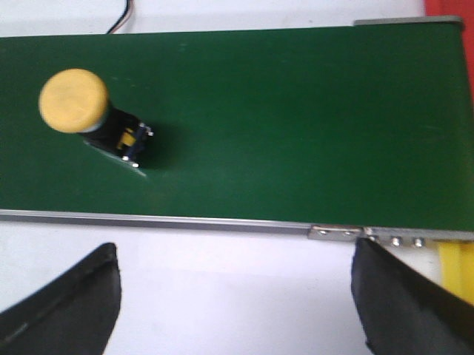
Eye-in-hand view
the yellow button at (89, 111) camera depth	19.2 centimetres.
the yellow strip at (455, 267) camera depth	26.0 centimetres.
lateral correction for the yellow strip at (455, 267)	15.2 centimetres right.
